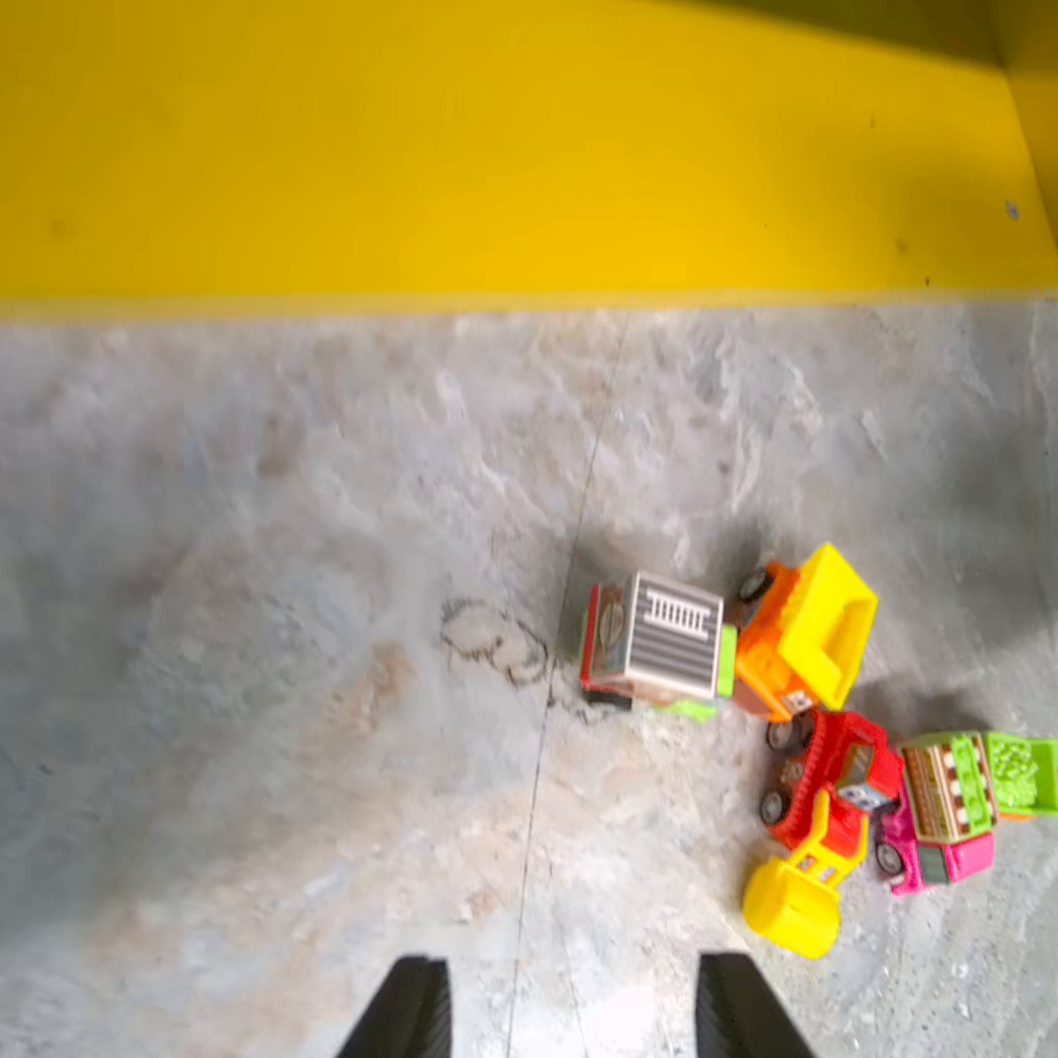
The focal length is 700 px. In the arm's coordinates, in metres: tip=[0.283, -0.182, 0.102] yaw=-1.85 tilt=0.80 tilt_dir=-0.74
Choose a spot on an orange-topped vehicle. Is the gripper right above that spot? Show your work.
Orange-topped vehicle: at (805, 607)
Going straight down, the gripper lands at: (415, 885)
Error right in the picture ≈ 0.105 m
Error up in the picture ≈ 0.071 m
Picture right, in the arm's axes = (cos(yaw), sin(yaw)) = (cos(-1.85), sin(-1.85)) = (-0.276, -0.961)
Picture up, in the arm's axes = (-sin(yaw), cos(yaw)) = (0.961, -0.276)
Move = error right × picture right + error up × picture up = 0.105 × (-0.276, -0.961) + 0.071 × (0.961, -0.276) = (0.039, -0.121) m
New position = tip + move = (0.283, -0.182) + (0.039, -0.121) = (0.322, -0.303) m
Distance to move = √(0.039² + (-0.121)²) = 0.127 m
Lined up (within 0.02 m)? 0.127 ≥ 0.02, so no
